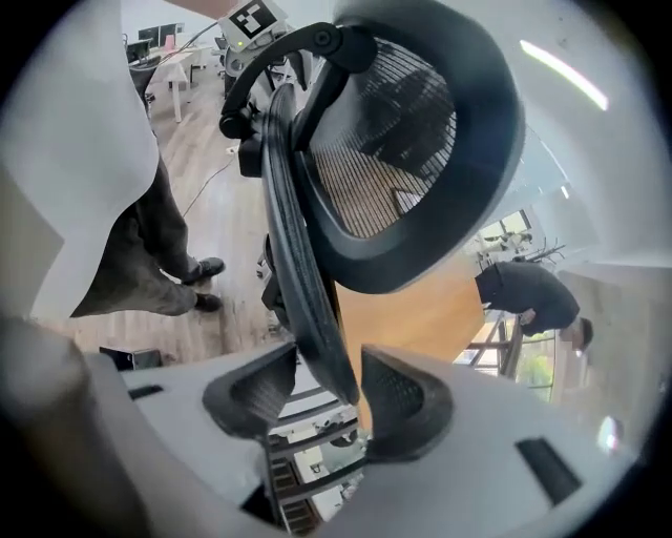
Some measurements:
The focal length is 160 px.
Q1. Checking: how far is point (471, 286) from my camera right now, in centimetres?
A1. I'd say 74.3 centimetres.

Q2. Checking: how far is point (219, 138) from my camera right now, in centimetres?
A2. I'd say 115.6 centimetres.

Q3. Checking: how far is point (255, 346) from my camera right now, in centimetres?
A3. I'd say 85.6 centimetres.

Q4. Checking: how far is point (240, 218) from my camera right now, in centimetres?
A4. I'd say 105.9 centimetres.

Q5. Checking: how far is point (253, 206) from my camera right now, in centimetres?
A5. I'd say 112.7 centimetres.

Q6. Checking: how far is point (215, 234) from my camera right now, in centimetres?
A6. I'd say 94.6 centimetres.

